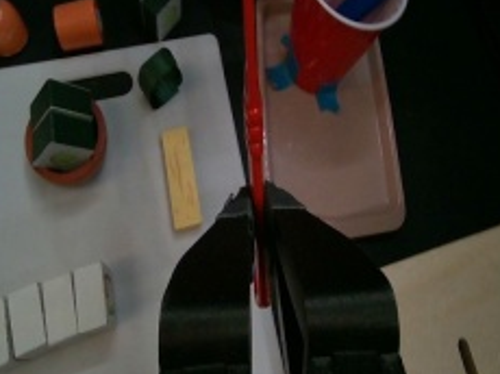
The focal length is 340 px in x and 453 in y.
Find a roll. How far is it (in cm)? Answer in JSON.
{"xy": [40, 318], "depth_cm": 25.0}
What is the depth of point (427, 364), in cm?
21.3
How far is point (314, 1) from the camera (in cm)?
28.5
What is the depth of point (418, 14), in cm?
44.3
